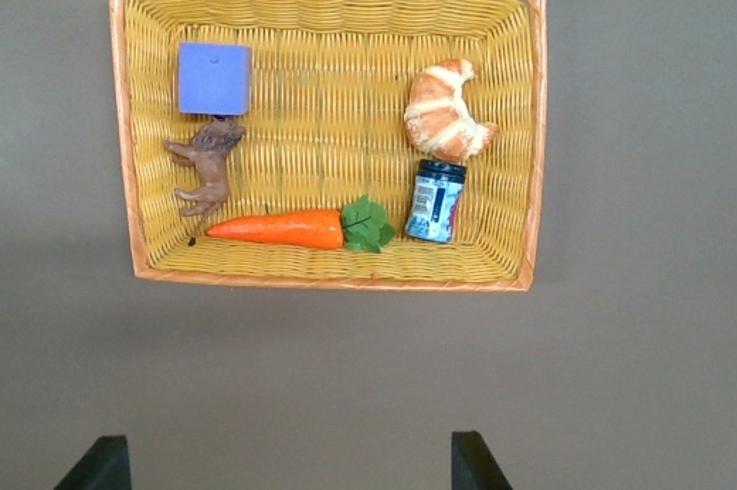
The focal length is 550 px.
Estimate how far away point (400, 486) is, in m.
0.642
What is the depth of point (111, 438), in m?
0.146
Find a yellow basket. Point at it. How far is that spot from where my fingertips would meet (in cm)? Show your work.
Where the fingertips would meet: at (293, 441), depth ~ 16.4 cm
Yellow basket: at (340, 44), depth ~ 54.8 cm
Ahead = object depth - fingertip depth = 54.8 - 16.4 = 38.4 cm
Right of the fingertips ~ 2.2 cm
Down from the fingertips ~ -25.7 cm
Distance = sqrt(ahead**2 + right**2 + down**2) = sqrt(38.4**2 + 2.2**2 + (-25.7)**2) = 46.3 cm
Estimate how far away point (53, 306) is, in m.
0.609
